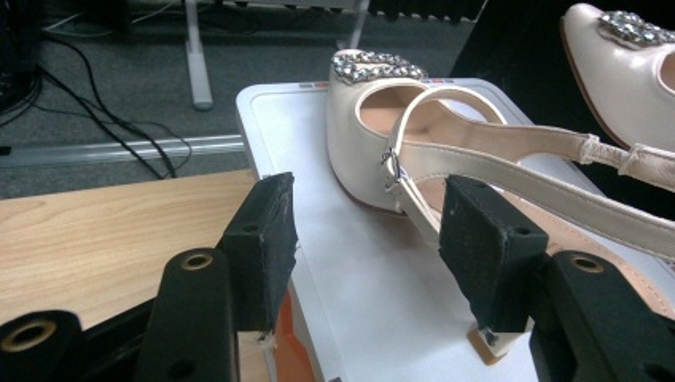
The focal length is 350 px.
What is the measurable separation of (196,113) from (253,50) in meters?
0.554

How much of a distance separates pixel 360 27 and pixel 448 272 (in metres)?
1.707

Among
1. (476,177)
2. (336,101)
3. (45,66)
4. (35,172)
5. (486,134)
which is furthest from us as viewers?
(45,66)

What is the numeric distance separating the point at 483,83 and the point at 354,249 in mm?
232

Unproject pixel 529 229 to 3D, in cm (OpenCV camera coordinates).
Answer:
(4.1, 0.8, 7.4)

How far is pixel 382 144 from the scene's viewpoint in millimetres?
165

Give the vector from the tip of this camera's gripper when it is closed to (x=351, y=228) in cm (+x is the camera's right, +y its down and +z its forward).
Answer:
(-0.2, 1.2, 7.2)

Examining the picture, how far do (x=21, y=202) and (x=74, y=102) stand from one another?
1157 millimetres

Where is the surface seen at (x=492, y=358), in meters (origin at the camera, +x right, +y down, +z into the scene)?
(0.071, 0.076, 0.156)

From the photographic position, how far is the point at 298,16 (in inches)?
78.83

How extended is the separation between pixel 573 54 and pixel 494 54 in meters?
1.263

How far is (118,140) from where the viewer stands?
1160 mm

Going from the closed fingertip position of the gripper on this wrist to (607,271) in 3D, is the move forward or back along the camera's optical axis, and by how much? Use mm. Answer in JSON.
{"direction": "back", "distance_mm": 49}

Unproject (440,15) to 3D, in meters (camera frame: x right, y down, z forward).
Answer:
(0.652, -1.122, 2.186)

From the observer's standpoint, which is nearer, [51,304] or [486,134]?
[486,134]

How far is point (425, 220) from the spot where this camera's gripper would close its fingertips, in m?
0.027

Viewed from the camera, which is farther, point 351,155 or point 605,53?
point 605,53

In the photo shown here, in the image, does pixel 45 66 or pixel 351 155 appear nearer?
pixel 351 155

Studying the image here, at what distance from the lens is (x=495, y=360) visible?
158mm

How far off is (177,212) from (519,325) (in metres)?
0.350

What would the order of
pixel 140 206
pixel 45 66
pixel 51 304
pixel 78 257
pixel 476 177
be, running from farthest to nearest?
pixel 45 66, pixel 140 206, pixel 78 257, pixel 51 304, pixel 476 177

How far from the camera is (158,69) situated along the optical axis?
1441mm

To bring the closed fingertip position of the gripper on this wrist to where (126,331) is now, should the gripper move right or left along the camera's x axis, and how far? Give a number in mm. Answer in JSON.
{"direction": "left", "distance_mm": 50}

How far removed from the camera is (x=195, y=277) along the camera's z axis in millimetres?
66

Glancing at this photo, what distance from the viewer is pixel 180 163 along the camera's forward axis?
115.8 cm

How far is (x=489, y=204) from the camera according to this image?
8.5 centimetres

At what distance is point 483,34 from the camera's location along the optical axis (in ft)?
4.481
